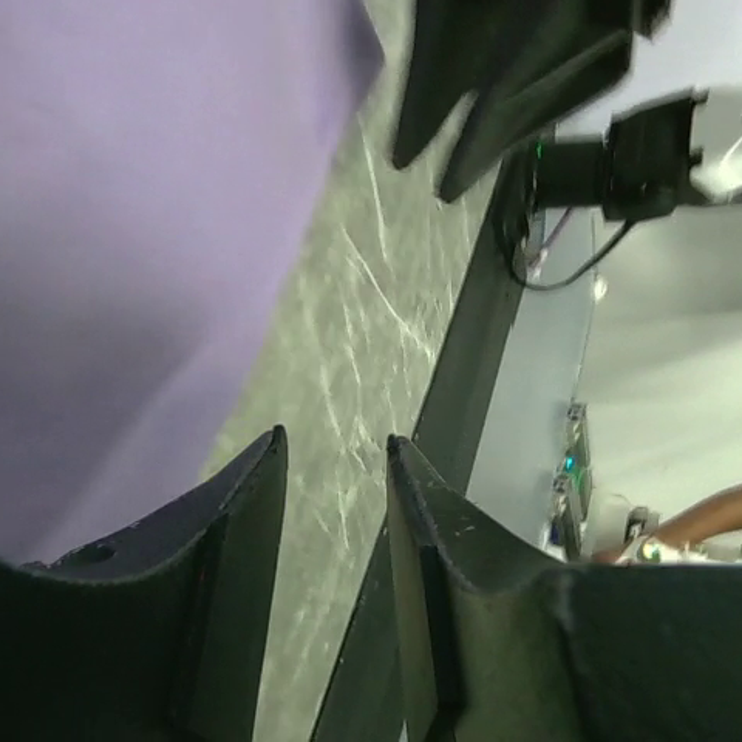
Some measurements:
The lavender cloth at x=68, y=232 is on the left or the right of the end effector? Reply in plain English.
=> Looks like left.
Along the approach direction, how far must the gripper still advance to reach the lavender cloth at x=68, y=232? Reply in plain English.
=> Looks like 1.9in.
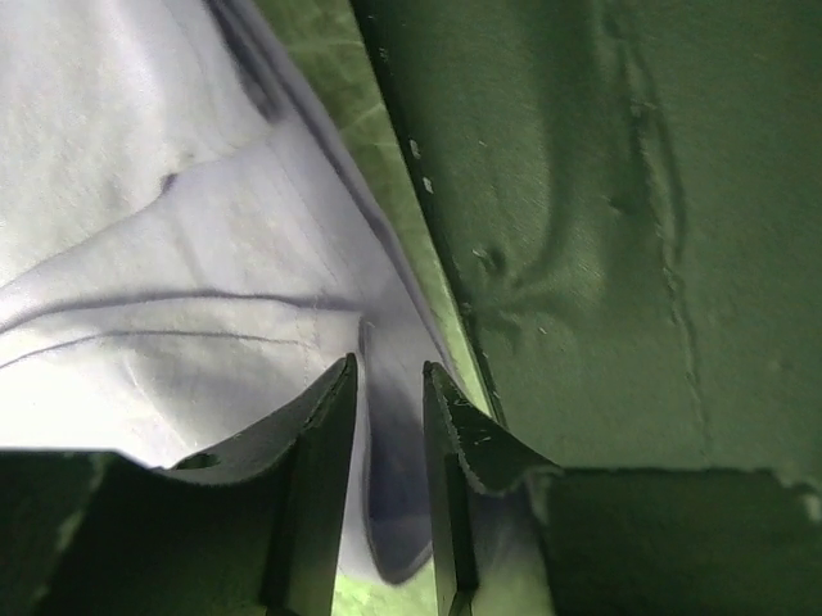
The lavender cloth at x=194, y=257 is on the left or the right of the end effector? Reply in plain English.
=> Looks like left.
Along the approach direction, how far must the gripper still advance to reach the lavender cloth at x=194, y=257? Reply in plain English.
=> Looks like 1.4in.
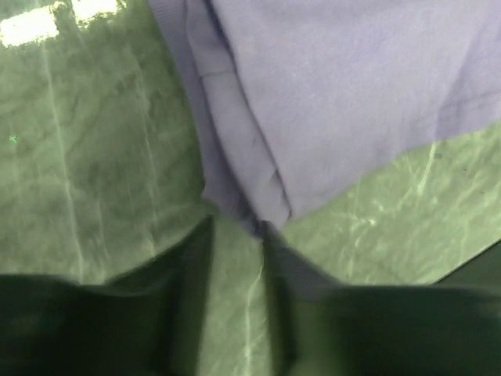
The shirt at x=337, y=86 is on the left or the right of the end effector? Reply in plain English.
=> Looks like right.
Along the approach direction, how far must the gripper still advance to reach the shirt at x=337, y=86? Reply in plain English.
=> Looks like 2.6in.
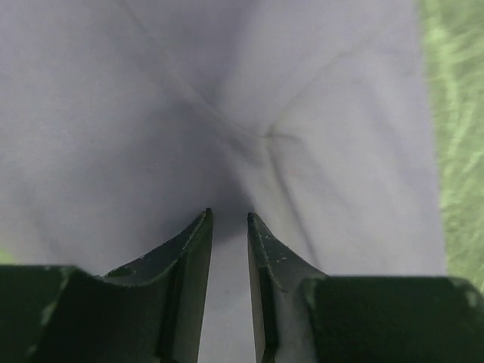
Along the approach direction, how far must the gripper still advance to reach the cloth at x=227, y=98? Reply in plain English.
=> Looks like 1.5in.
